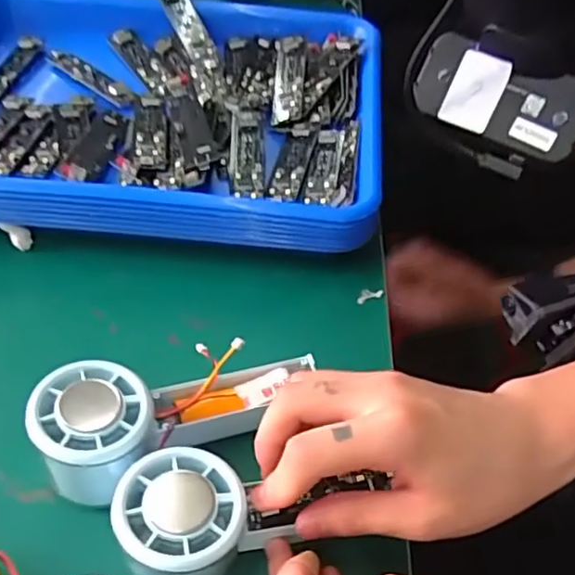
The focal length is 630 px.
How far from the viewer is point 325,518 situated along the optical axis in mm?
270

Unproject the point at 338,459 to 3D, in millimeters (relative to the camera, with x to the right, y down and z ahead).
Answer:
(21, 72, 254)

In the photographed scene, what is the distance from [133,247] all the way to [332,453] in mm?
239

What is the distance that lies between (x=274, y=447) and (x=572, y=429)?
14.1 cm

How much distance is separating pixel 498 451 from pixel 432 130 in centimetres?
21.6

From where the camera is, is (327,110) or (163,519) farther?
(327,110)

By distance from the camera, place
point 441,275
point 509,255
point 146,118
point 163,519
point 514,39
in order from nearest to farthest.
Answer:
point 163,519 → point 514,39 → point 146,118 → point 441,275 → point 509,255

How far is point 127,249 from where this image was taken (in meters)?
0.44

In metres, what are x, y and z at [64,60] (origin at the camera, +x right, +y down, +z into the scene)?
(-0.180, -0.179, 0.543)

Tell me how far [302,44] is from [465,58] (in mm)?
174

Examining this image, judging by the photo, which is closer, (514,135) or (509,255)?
(514,135)

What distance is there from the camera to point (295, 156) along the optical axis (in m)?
0.47

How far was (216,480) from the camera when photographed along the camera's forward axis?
0.28 metres

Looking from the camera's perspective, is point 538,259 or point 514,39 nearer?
point 514,39

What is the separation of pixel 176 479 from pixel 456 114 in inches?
10.74

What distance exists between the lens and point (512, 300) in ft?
1.11

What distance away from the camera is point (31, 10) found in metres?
0.58

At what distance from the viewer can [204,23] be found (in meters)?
0.56

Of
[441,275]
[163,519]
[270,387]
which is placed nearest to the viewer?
[163,519]

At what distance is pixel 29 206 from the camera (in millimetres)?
415

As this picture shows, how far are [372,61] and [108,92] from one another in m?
0.20

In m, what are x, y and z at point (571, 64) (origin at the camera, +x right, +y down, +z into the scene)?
(0.162, -0.124, 0.383)

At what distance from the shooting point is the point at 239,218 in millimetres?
410
